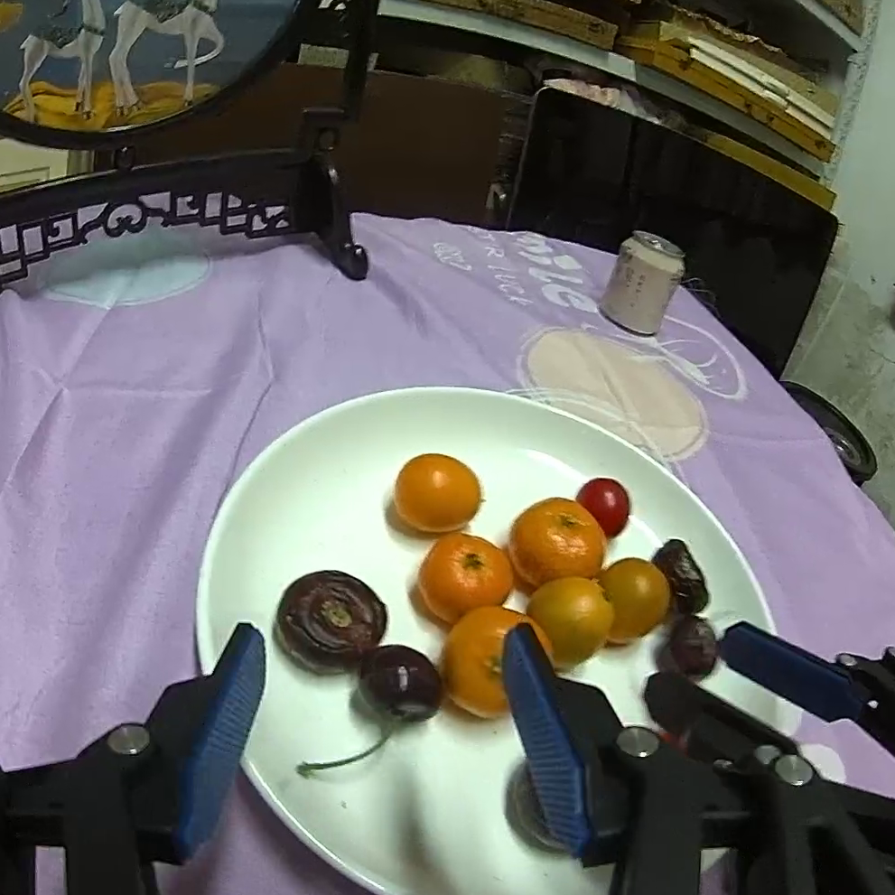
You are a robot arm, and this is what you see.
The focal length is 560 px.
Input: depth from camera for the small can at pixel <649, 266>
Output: 0.434 metres
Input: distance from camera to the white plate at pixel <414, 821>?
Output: 0.165 metres
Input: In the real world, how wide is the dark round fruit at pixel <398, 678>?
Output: 0.028 metres
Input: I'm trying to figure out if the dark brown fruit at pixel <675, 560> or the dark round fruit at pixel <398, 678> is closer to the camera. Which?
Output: the dark round fruit
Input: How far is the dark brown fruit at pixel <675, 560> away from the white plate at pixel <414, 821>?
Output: 0.160 metres
